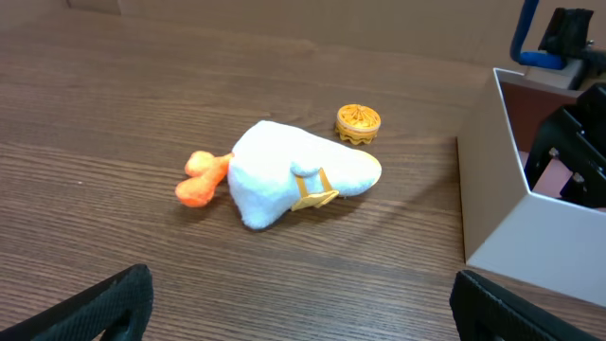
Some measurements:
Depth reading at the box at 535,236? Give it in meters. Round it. About 0.21 m.
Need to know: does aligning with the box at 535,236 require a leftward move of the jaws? No
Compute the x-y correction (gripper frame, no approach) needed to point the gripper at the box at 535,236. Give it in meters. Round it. 0.16 m to the right and 0.06 m down.
